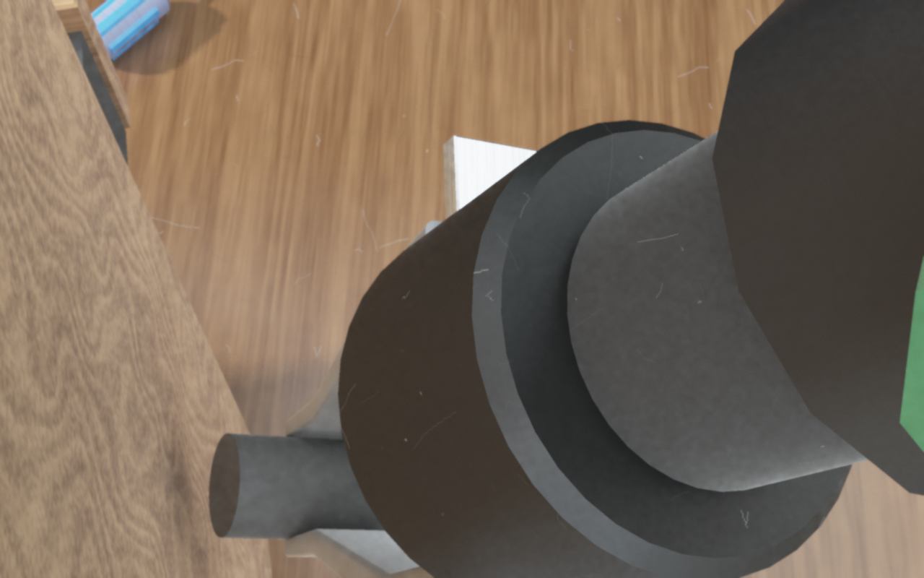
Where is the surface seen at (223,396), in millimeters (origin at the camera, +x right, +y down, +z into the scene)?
(-82, 37, 439)

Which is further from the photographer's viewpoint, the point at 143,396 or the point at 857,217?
the point at 143,396

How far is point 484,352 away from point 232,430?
275mm

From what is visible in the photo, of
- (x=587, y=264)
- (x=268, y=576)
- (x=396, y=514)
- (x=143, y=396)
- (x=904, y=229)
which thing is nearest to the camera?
(x=904, y=229)

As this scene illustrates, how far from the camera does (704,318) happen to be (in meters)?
0.17

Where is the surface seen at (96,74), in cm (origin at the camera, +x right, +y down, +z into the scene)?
(-12.3, -7.2, 43.2)

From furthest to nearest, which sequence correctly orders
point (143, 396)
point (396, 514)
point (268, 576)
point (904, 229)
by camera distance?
point (268, 576) → point (143, 396) → point (396, 514) → point (904, 229)

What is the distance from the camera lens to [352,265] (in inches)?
21.81

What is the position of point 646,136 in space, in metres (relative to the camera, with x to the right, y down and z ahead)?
(0.031, -0.025, 0.213)

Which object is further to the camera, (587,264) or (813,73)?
(587,264)

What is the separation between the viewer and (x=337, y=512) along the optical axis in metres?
0.33

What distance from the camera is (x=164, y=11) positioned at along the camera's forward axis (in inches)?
24.13

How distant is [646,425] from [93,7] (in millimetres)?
514

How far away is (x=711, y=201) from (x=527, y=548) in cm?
6.8

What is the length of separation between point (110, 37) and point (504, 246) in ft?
1.48

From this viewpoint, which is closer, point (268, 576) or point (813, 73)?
point (813, 73)

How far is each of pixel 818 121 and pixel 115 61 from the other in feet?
1.73

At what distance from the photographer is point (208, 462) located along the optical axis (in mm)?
385

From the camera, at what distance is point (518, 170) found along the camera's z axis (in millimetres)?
203

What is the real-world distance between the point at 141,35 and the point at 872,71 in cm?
53.3

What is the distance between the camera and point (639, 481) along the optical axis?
192mm

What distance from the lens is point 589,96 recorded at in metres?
0.59

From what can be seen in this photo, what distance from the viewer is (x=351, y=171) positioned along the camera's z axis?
577 millimetres
